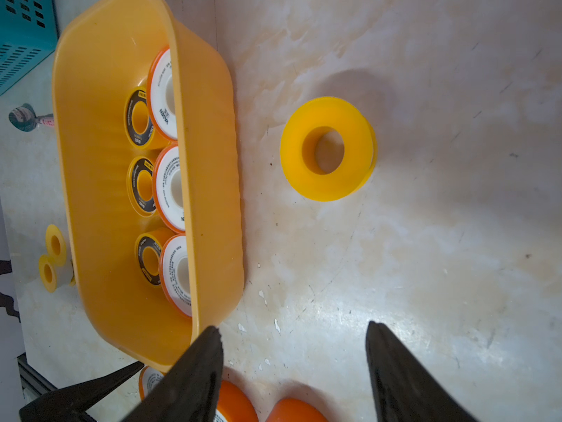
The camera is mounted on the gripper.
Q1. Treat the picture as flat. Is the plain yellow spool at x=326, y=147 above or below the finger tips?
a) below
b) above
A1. b

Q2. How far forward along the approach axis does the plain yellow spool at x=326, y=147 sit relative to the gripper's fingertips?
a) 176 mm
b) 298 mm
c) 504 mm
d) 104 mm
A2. d

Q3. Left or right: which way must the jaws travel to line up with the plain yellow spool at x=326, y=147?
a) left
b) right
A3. b

